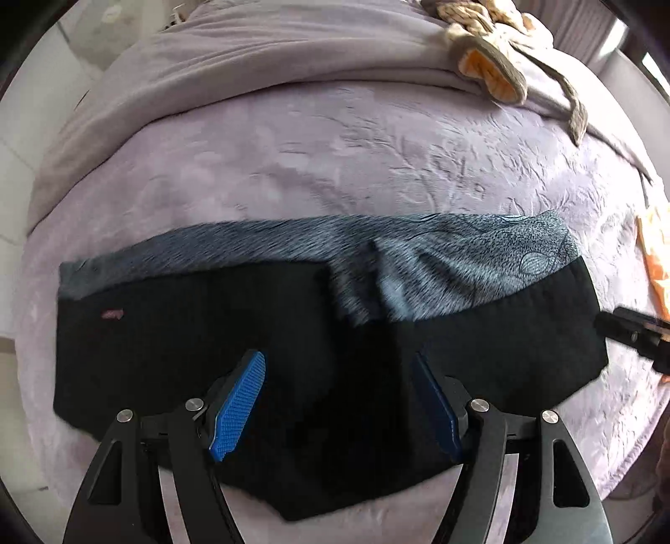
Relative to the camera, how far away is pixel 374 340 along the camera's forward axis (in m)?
0.150

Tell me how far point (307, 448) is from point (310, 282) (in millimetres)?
107

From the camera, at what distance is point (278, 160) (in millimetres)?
202

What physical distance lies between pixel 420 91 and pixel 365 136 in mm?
122

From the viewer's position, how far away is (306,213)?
18.3 centimetres

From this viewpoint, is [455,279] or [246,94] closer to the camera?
[455,279]

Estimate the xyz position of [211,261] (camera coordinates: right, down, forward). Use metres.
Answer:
(-0.089, -0.016, 0.170)

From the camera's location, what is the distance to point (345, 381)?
0.146 metres

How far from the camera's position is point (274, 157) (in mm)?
203

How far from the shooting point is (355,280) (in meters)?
0.160

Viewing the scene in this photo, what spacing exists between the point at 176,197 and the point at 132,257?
66 mm

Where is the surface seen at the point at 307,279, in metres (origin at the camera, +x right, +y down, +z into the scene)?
(-0.017, -0.003, 0.164)

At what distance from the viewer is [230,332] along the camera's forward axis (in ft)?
0.517

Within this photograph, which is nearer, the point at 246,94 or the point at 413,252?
the point at 413,252

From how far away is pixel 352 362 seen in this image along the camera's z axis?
0.148m

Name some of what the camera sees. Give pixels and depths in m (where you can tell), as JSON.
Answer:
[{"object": "lilac embossed bed cover", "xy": [355, 159], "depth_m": 0.200}, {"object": "brown-and-orange plush garment", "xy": [489, 55]}, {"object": "rumpled grey blanket", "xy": [293, 55]}, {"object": "pants", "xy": [481, 347]}]

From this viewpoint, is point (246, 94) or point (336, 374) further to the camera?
point (246, 94)
